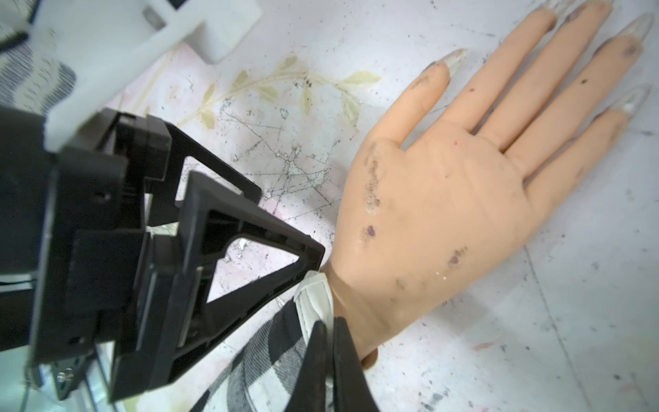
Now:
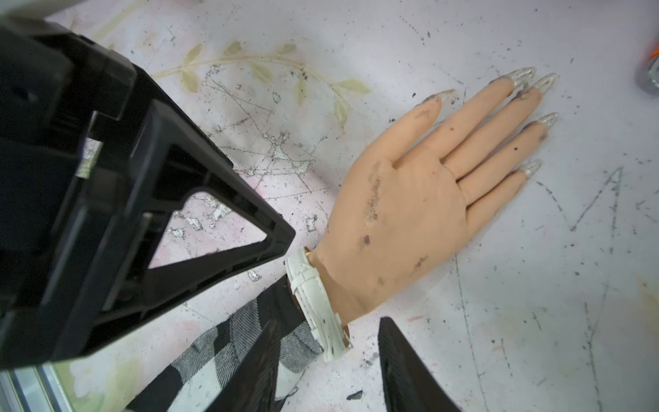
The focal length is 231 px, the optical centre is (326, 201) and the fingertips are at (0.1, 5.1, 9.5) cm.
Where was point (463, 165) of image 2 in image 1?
[504, 126]
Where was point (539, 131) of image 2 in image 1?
[621, 46]
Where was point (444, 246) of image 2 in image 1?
[493, 234]
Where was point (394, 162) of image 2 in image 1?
[401, 143]
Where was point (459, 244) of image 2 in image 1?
[522, 232]
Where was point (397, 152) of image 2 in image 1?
[401, 131]
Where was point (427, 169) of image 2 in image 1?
[446, 141]
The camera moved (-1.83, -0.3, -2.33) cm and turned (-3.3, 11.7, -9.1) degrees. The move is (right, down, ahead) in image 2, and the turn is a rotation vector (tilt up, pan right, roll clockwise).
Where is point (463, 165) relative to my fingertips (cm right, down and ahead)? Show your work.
Same point in image 1: (504, 126)
Lens distortion: small, but non-square pixels can throw off triangulation
Depth by eye ≈ 14.7 cm
Right of the camera = (x - centre x) · depth / focal length = (463 - 326) · 14.7 / 231 = 8.7 cm
Down from the camera = (y - centre y) · depth / focal length = (165 - 201) · 14.7 / 231 = -2.3 cm
Offset = (right, down, depth) - fingertips = (8.7, -2.3, 14.7) - (0.1, 5.1, 9.5) = (8.6, -7.4, 5.2) cm
Between the fingers? no
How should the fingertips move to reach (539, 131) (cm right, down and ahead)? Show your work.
Same point in image 1: (621, 46)
Lens distortion: small, but non-square pixels can throw off triangulation
Depth by eye ≈ 15.4 cm
Right of the camera ≈ 14.3 cm
Down from the camera ≈ -4.4 cm
Offset = (right, down, depth) - fingertips = (14.3, -4.4, 15.4) - (0.1, 5.1, 9.5) = (14.2, -9.5, 5.9) cm
Between the fingers? no
